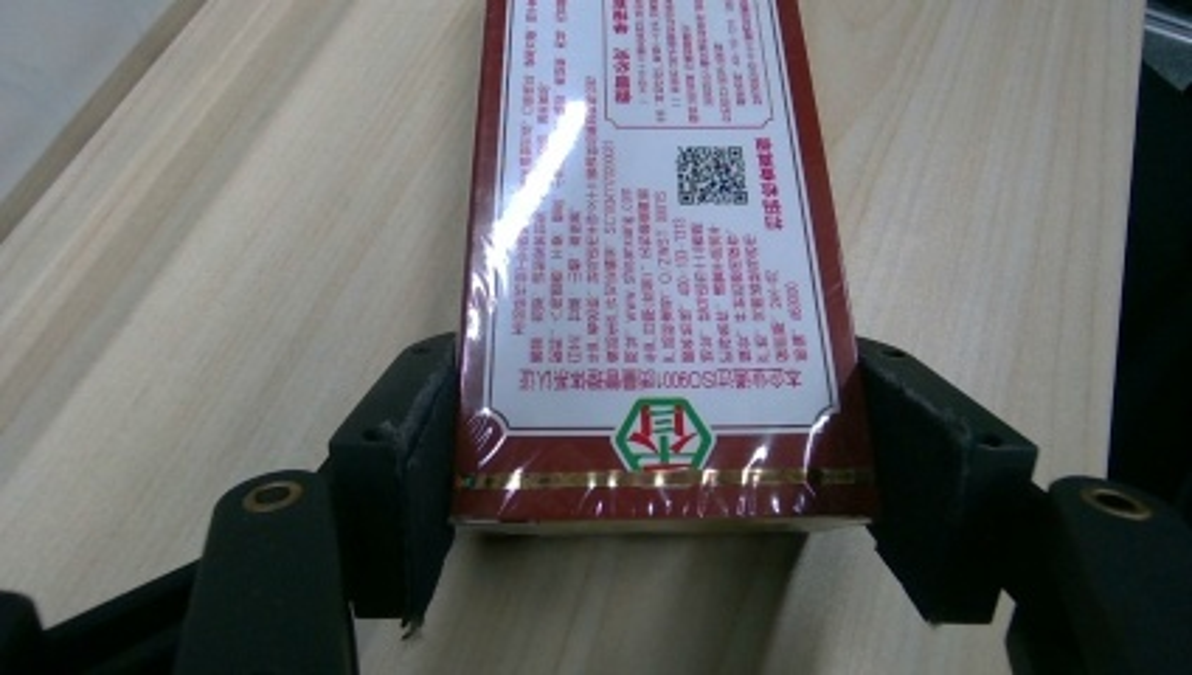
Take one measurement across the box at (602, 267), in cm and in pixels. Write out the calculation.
Actual size ~ 5.2 cm
Edges: (465, 267), (841, 267)
Size in the image = 841 - 465 = 376 px
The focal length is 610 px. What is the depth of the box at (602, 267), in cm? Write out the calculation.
Distance from the camera = focal length * actual size / size in the image = 610 * 5.2 / 376 = 8.4 cm
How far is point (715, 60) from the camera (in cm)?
9.7
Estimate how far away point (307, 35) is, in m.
0.14
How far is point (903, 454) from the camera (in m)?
0.07
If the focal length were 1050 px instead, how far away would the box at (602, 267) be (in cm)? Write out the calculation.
Distance from the camera = focal length * actual size / size in the image = 1050 * 5.2 / 376 = 14.5 cm
